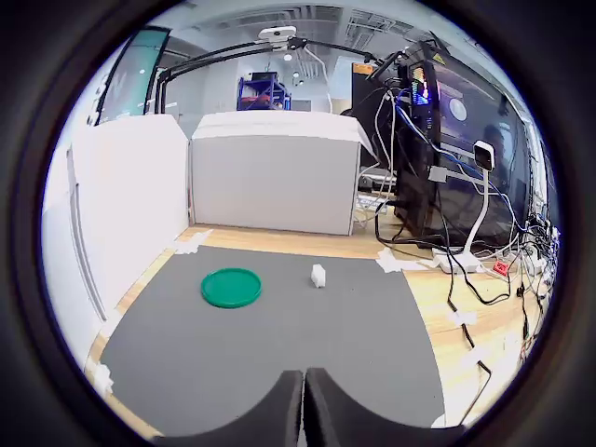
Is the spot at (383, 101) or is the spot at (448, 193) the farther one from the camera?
the spot at (383, 101)
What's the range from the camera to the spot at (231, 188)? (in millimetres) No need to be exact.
around 512 mm
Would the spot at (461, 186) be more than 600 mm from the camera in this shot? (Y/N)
N
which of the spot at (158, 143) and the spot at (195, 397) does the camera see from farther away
the spot at (158, 143)
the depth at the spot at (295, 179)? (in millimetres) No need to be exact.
around 494 mm
